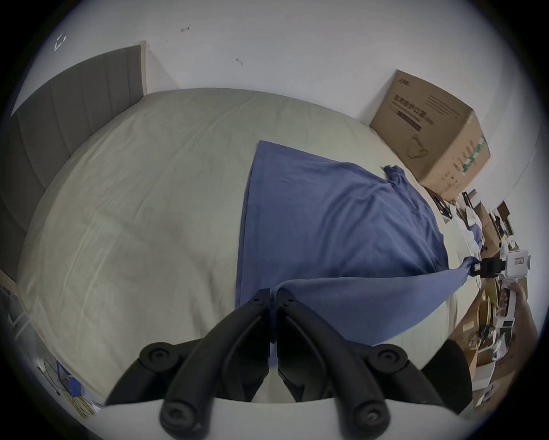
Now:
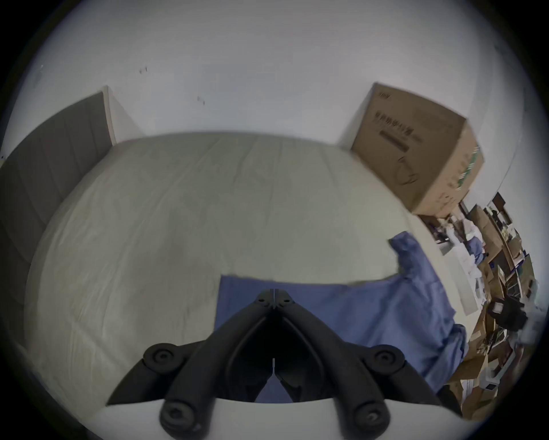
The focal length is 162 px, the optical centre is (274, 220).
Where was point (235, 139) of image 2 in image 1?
[270, 98]
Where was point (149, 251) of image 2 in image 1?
[206, 150]
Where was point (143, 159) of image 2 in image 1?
[186, 101]
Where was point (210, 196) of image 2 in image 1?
[258, 126]
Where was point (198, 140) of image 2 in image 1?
[236, 94]
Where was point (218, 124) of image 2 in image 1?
[253, 85]
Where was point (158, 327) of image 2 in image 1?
[212, 199]
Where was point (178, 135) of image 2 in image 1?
[216, 89]
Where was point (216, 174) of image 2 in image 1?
[260, 115]
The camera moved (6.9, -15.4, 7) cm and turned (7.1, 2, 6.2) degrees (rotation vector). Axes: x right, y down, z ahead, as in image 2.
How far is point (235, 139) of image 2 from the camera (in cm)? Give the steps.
Match in image 1: (270, 98)
Lens distortion: too large to triangulate
Estimated depth ≈ 65.2 cm
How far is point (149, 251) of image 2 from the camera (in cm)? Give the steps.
Match in image 1: (206, 150)
Lens distortion: too large to triangulate
Estimated depth ≈ 25.0 cm
